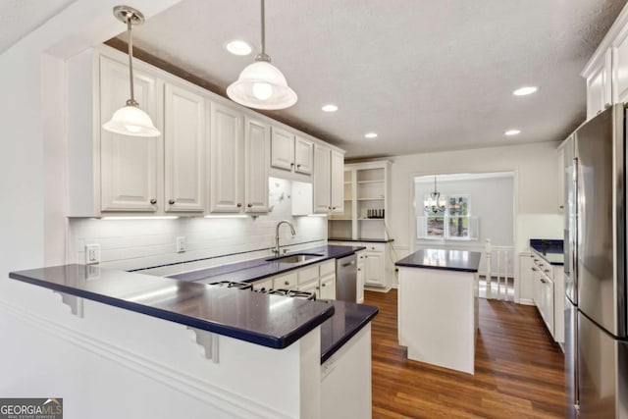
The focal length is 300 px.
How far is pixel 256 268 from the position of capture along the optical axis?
2928 millimetres

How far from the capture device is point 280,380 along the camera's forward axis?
0.88 meters

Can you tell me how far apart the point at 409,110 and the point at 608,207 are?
214 cm

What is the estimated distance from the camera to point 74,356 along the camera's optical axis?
1.55 metres

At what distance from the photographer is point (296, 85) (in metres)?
2.61

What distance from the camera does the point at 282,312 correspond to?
37.3 inches

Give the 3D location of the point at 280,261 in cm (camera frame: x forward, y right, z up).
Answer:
(360, -40, -62)

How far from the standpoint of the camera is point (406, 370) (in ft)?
9.08

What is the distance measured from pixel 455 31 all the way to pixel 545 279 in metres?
3.18

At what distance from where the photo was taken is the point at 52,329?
5.40ft

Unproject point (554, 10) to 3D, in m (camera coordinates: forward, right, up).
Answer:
(1.62, 1.29, 1.06)

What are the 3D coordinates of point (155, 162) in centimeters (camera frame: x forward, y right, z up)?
(207, -108, 32)

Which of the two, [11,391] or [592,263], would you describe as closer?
[592,263]

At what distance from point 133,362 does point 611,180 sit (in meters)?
2.24

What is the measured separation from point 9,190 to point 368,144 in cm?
416

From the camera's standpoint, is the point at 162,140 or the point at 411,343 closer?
the point at 162,140

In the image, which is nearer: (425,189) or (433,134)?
(433,134)

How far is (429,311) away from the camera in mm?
2893

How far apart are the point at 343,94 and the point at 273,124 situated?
840 millimetres

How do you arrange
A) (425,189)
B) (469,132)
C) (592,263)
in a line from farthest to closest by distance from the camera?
(425,189) > (469,132) > (592,263)

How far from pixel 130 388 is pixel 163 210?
1.16m

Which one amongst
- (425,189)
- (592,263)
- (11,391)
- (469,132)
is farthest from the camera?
(425,189)

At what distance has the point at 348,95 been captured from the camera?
9.26 feet
